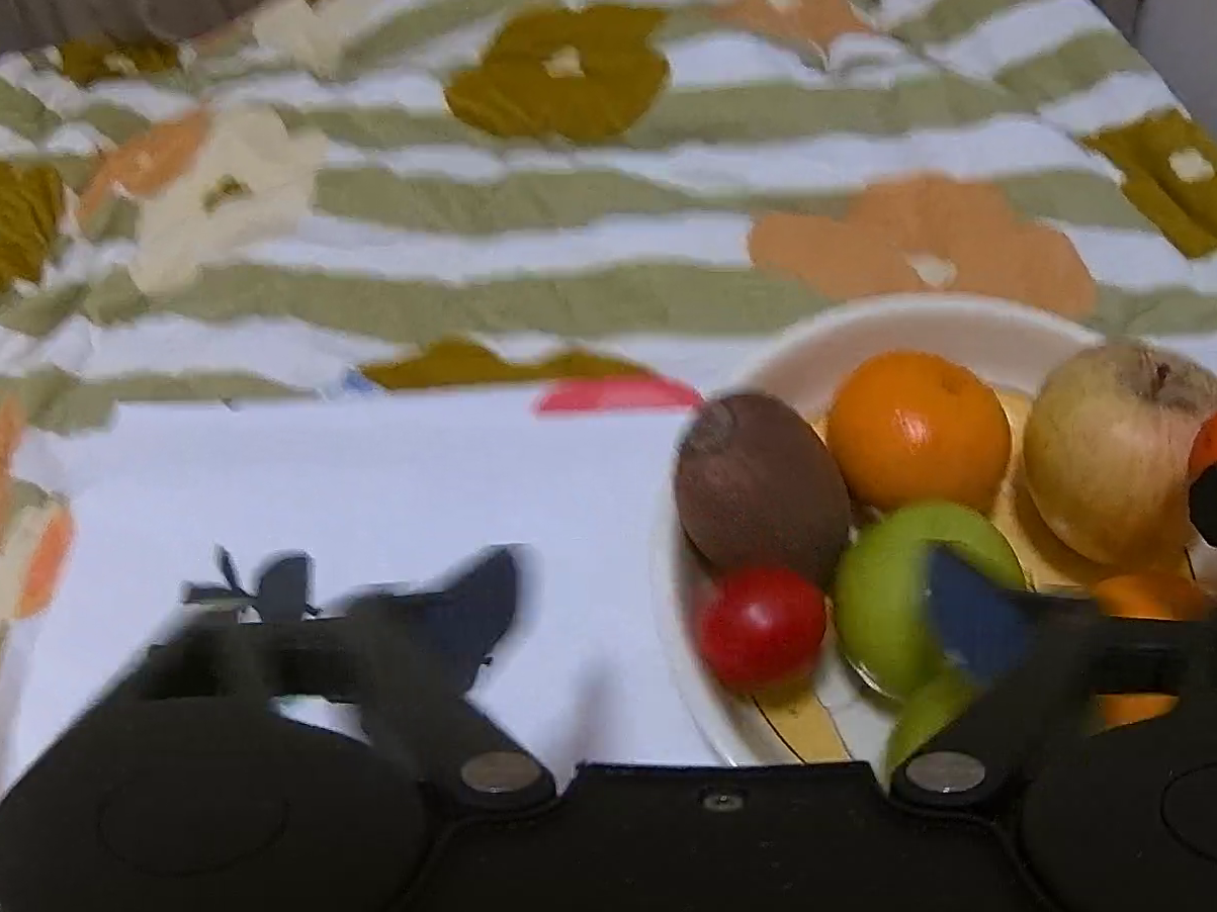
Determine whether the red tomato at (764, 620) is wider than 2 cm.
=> Yes.
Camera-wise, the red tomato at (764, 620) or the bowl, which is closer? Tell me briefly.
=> Should be the red tomato.
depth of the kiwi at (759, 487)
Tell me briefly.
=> 19.2 cm.
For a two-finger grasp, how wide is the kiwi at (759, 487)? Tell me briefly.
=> I'd say 5.0 cm.
